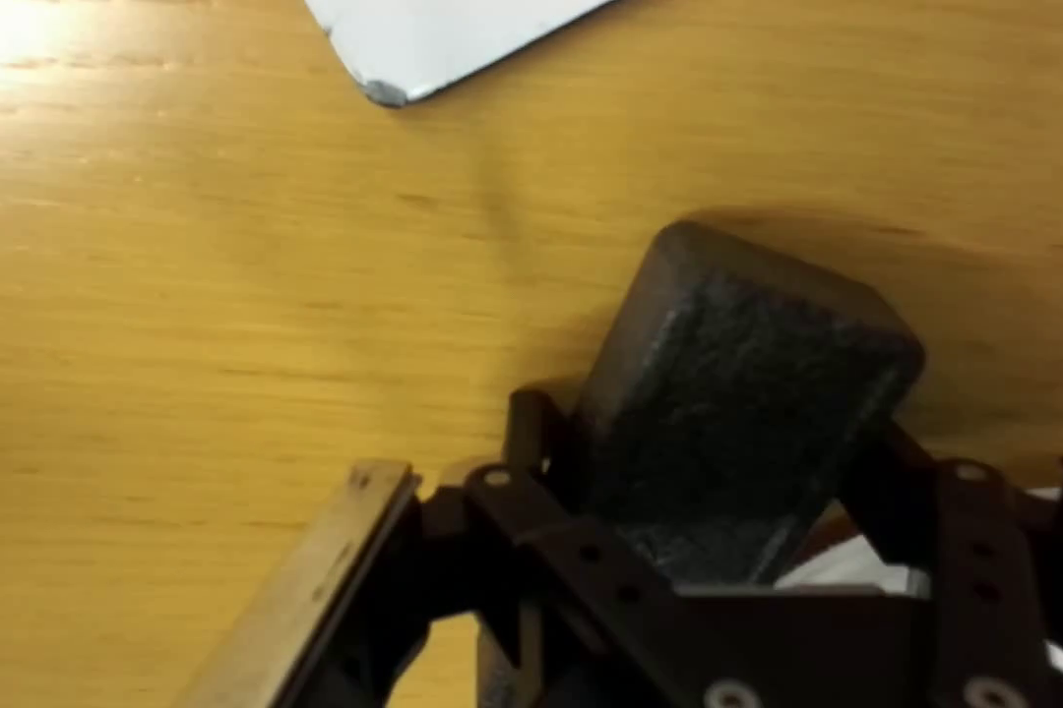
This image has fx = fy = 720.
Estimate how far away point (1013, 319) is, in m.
0.159
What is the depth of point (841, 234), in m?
0.148
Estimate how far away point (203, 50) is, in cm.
12.7
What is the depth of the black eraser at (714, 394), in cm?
13.8
